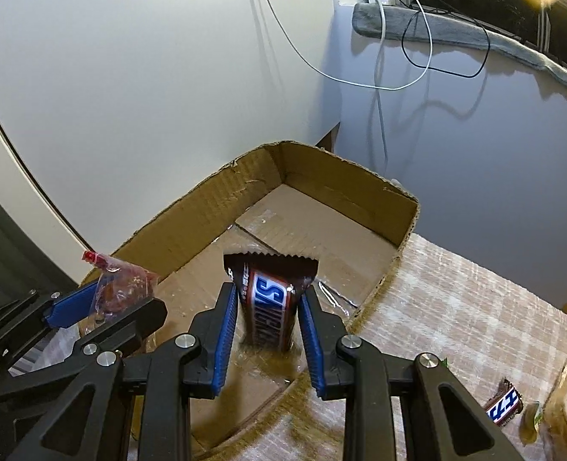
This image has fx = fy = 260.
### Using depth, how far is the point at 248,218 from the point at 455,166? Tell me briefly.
Straight line: 21 inches.

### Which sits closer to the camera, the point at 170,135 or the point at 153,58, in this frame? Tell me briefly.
The point at 153,58 is nearer the lens.

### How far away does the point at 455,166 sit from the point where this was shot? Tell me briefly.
Roughly 21 inches.

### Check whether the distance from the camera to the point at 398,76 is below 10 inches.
no

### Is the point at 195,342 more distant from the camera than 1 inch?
yes

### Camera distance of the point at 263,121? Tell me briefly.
I'd estimate 16 inches.

